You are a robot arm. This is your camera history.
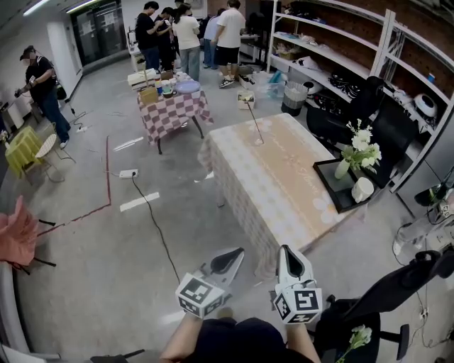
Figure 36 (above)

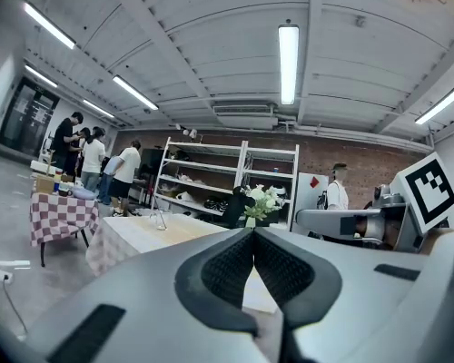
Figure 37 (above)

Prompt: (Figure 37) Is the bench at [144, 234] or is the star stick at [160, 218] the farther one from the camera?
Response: the star stick

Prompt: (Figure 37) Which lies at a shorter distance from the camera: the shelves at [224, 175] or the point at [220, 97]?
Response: the point at [220, 97]

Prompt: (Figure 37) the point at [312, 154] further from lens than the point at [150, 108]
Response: no

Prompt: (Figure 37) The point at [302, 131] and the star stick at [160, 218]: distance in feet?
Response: 9.5 feet

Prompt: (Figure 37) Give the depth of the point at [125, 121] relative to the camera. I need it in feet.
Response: 15.3 feet

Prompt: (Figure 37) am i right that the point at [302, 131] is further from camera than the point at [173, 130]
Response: no

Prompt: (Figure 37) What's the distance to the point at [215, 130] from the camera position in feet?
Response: 11.6 feet

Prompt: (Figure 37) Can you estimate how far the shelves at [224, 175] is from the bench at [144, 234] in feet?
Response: 8.9 feet

